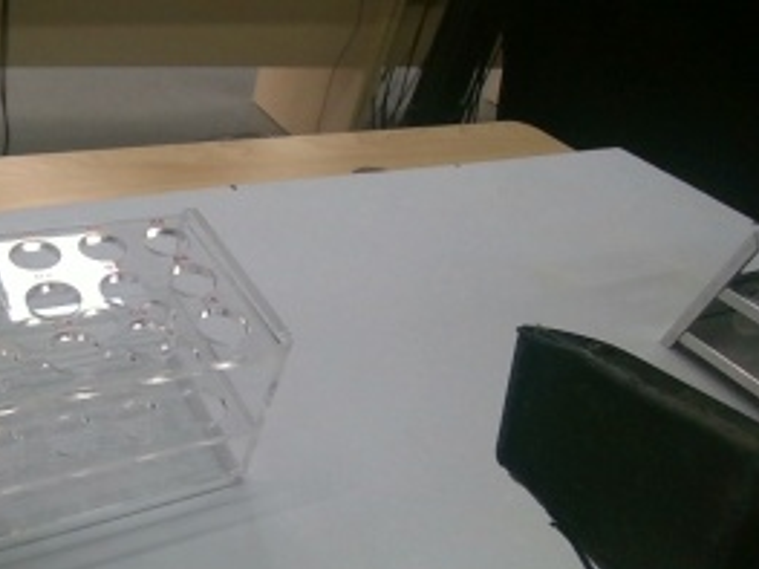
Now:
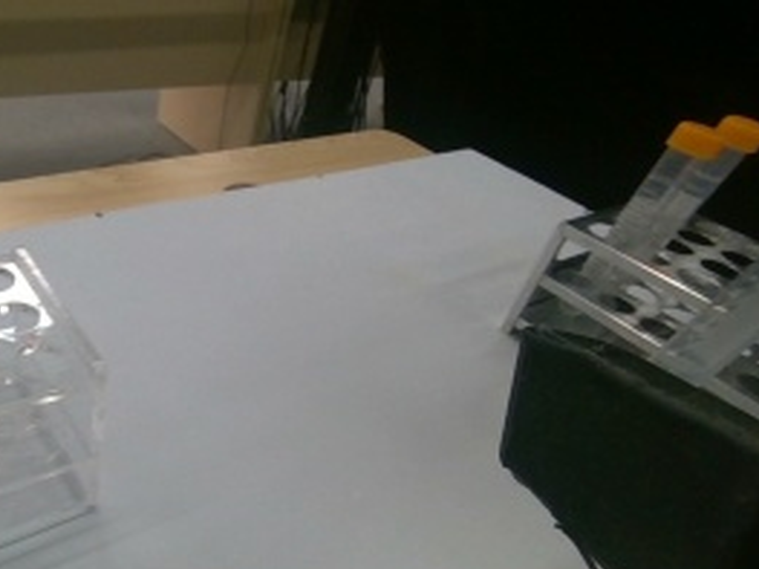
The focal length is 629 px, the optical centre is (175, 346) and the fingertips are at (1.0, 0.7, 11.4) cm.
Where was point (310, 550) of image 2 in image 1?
[461, 548]
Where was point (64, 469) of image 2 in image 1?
[221, 438]
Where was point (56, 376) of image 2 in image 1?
[239, 343]
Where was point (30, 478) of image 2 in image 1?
[189, 443]
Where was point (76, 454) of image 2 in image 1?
[234, 424]
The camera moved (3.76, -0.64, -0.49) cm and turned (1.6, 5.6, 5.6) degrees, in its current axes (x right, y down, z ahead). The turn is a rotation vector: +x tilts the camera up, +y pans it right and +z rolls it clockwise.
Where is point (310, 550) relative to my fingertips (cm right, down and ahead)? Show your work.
Same point in image 1: (461, 548)
Lens distortion: small
Without the rotation = (461, 548) rotated by (-1.6, -5.6, -5.6) degrees = (410, 534)
Parallax in x = 410 - 310 = 100 px
Pixels from centre = 410 - 175 = 235 px
Depth = (focal length * move right - pixels from centre * move ahead) / parallax = (629 * 3.76 - 235 * (-0.49)) / 100 = (2365.04 - (-115.15)) / 100 = 2480.19 / 100 = 24.8 cm
Right of the camera = (x - centre x) * depth / focal length = (310 - 175) * 24.8 / 629 = 5.3 cm
Down from the camera = (y - centre y) * depth / focal length = (550 - 346) * 24.8 / 629 = 8.0 cm
Offset = (right, down, depth) - fingertips = (5.3, 8.0, 24.8) - (1.0, 0.7, 11.4) = (4.3, 7.3, 13.4) cm
Between the fingers? no
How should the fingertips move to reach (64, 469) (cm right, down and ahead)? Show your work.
Same point in image 1: (221, 438)
Lens distortion: small
Without the rotation = (221, 438) rotated by (-1.6, -5.6, -5.6) degrees = (169, 454)
Parallax in x = 169 - 64 = 105 px
Pixels from centre = 169 - 175 = -6 px
Depth = (focal length * move right - pixels from centre * move ahead) / parallax = (629 * 3.76 - (-6) * (-0.49)) / 105 = (2365.04 - 2.94) / 105 = 2362.1 / 105 = 22.5 cm
Right of the camera = (x - centre x) * depth / focal length = (64 - 175) * 22.5 / 629 = -4.0 cm
Down from the camera = (y - centre y) * depth / focal length = (469 - 346) * 22.5 / 629 = 4.4 cm
Offset = (right, down, depth) - fingertips = (-4.0, 4.4, 22.5) - (1.0, 0.7, 11.4) = (-5.0, 3.7, 11.1) cm
Between the fingers? no
